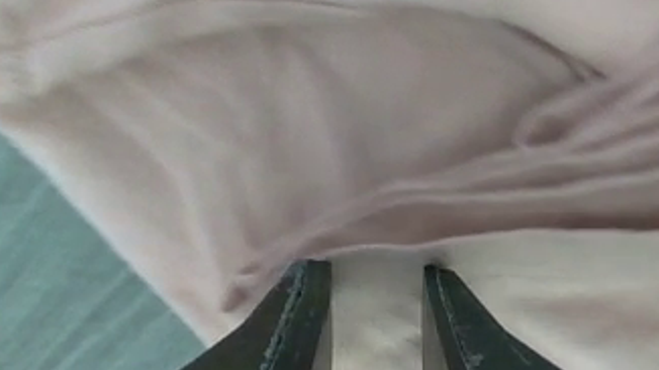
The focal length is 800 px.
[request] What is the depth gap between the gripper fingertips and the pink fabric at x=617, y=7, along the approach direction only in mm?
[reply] Depth-wise, along the approach, the pink fabric lies in front of the fingers by 23 millimetres.
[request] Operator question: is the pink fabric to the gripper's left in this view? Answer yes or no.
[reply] no
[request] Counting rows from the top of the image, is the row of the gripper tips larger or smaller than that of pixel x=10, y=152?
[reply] The row number is larger for the gripper tips.
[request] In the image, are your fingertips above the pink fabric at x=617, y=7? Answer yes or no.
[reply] No.
